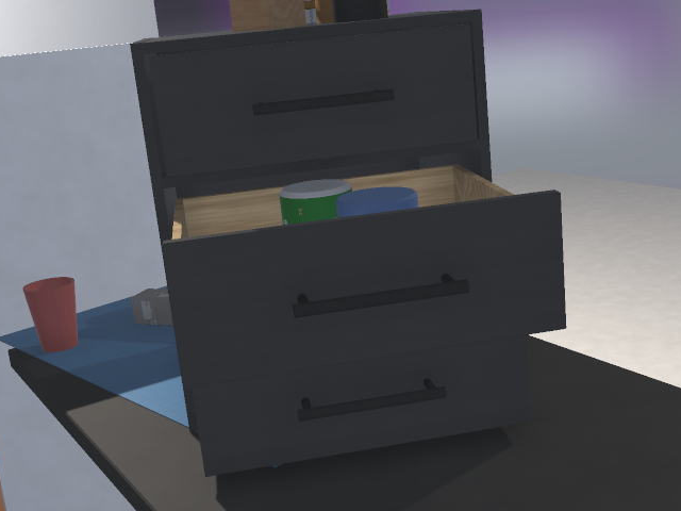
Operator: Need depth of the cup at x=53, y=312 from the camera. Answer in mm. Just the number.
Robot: 1327
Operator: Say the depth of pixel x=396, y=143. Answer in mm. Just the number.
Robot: 986
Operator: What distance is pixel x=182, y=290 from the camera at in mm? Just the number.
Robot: 748
